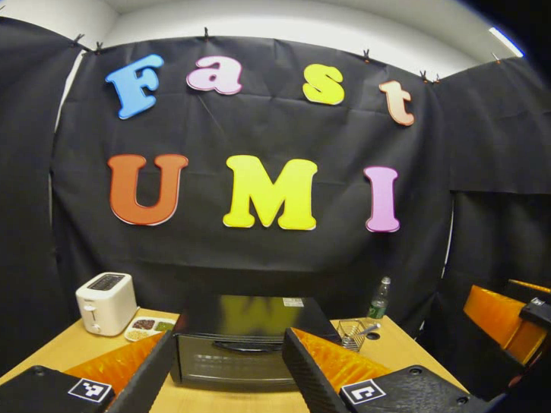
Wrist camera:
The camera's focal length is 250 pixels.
### what depth is pixel (432, 149) at
(in cm) Answer in JSON.
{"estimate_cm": 93.3}

### Taking depth into account, what's the distance between pixel (343, 248) and pixel (118, 341)? (in cm) Answer in JSON.
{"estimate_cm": 82.5}

### Let me know the depth of pixel (188, 382). (in cm) Answer in JSON.
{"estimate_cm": 33.4}

### Which is the more distant of pixel (152, 155) and pixel (403, 163)? Answer in JSON.
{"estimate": "pixel (403, 163)"}

### depth of pixel (118, 341)
(in cm) Answer in JSON.
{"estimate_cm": 44.6}

### Estimate the camera's range to pixel (38, 188). (in cm) Answer in JSON.
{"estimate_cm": 55.4}

